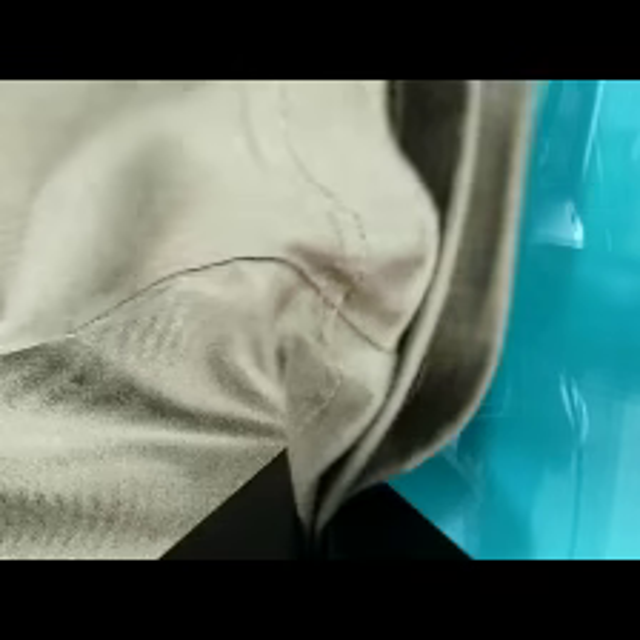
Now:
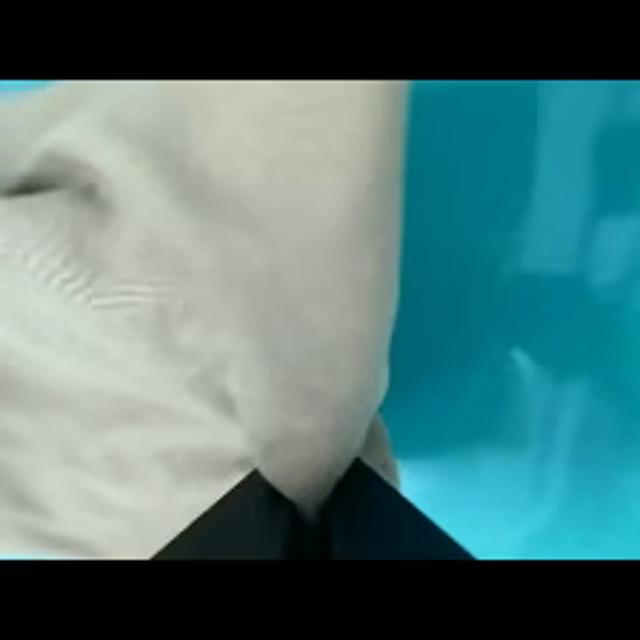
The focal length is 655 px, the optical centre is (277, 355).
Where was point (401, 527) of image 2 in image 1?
on the gripper
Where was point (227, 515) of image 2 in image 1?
on the gripper
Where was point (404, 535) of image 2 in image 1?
on the gripper
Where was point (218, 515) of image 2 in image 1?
on the gripper
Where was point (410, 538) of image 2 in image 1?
on the gripper
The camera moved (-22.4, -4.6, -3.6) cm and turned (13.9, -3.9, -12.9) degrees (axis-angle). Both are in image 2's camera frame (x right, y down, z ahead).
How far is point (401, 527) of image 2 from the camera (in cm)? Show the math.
Match in image 1: it moves with the camera, so can't triangulate
Depth by eye ~ 11.5 cm
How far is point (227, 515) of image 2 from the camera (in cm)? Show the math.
Match in image 1: it moves with the camera, so can't triangulate
Depth by eye ~ 12.1 cm
